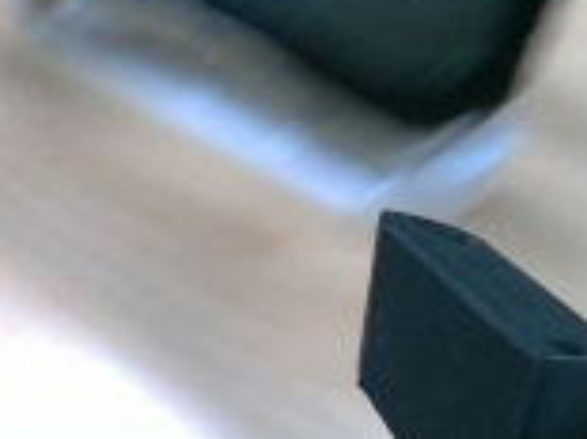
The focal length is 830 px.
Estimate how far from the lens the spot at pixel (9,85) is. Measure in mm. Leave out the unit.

259

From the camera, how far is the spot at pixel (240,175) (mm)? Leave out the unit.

249

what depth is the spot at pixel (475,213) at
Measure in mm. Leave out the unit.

256

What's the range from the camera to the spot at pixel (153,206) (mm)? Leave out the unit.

234

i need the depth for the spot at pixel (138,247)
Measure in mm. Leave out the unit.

222

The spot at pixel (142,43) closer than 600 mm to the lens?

Yes

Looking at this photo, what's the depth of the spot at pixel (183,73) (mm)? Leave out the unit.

255

